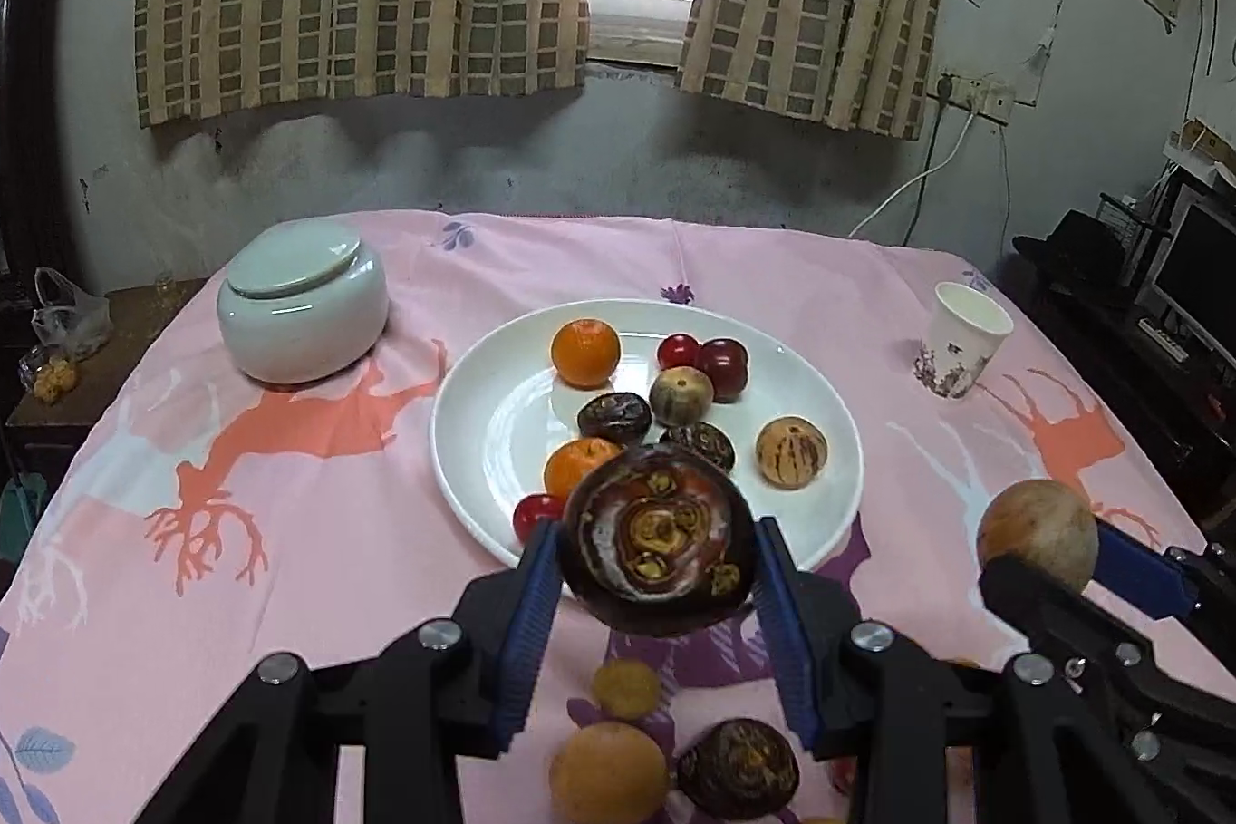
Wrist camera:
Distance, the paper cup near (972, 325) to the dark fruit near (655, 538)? It comes to 36 cm.
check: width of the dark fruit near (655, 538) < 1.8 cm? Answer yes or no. no
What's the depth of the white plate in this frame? 34 cm, roughly.
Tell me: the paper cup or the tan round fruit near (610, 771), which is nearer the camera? The tan round fruit, it seems.
